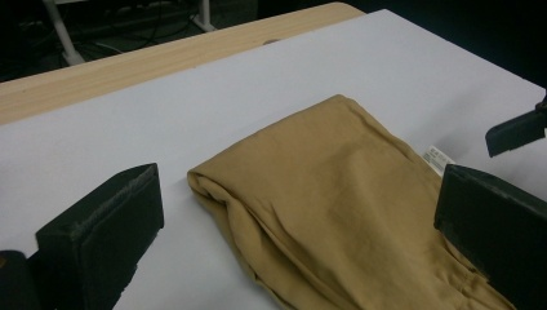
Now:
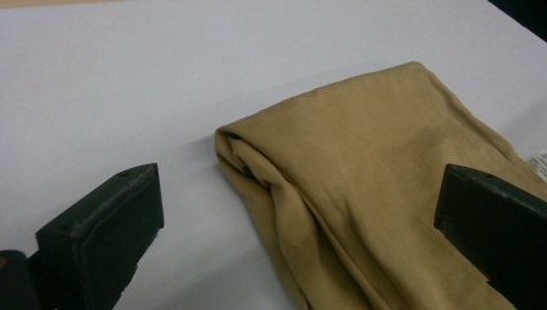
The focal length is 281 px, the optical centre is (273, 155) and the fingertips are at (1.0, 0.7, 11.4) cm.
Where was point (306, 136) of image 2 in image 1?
[247, 166]
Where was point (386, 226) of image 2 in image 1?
[308, 218]
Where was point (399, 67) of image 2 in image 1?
[323, 102]
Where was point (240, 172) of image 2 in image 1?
[206, 197]
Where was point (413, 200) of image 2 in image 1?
[329, 198]
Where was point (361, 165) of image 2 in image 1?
[293, 179]
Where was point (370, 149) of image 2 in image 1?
[300, 166]
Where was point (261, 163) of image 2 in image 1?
[216, 189]
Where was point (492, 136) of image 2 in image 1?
[395, 141]
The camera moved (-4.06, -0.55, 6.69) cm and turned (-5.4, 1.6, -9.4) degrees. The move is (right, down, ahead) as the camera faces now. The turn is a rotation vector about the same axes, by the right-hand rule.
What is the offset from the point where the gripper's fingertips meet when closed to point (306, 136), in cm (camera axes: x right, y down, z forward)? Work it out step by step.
Match in image 1: (247, 166)
Lens distortion: small
Corrected for the turn = (247, 166) rotated by (5.4, -1.6, 9.4) degrees = (240, 135)
Shift in x = 240 - 306 = -66 px
Pixels from centre = 240 - 273 = -33 px
Depth = (focal length * move right - pixels from centre * move ahead) / shift = (281 * (-4.06) - (-33) * 6.69) / (-66) = (-1140.86 - (-220.77)) / (-66) = -920.09 / (-66) = 13.9 cm
Right of the camera = (x - centre x) * depth / focal length = (306 - 273) * 13.9 / 281 = 1.6 cm
Down from the camera = (y - centre y) * depth / focal length = (136 - 155) * 13.9 / 281 = -0.9 cm
From the fingertips = (right, down, depth) - fingertips = (1.6, -0.9, 13.9) - (1.0, 0.7, 11.4) = (0.6, -1.6, 2.5) cm
Is that point where the fingertips would close? no
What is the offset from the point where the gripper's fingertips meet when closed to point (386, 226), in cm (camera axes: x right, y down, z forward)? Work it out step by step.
Match in image 1: (308, 218)
Lens distortion: small
Corrected for the turn = (308, 218) rotated by (5.4, -1.6, 9.4) degrees = (291, 195)
Shift in x = 291 - 386 = -95 px
Pixels from centre = 291 - 273 = 18 px
Depth = (focal length * move right - pixels from centre * move ahead) / shift = (281 * (-4.06) - 18 * 6.69) / (-95) = (-1140.86 - 120.42) / (-95) = -1261.28 / (-95) = 13.3 cm
Right of the camera = (x - centre x) * depth / focal length = (386 - 273) * 13.3 / 281 = 5.3 cm
Down from the camera = (y - centre y) * depth / focal length = (226 - 155) * 13.3 / 281 = 3.4 cm
From the fingertips = (right, down, depth) - fingertips = (5.3, 3.4, 13.3) - (1.0, 0.7, 11.4) = (4.3, 2.7, 1.9) cm
Is that point where the fingertips would close? no
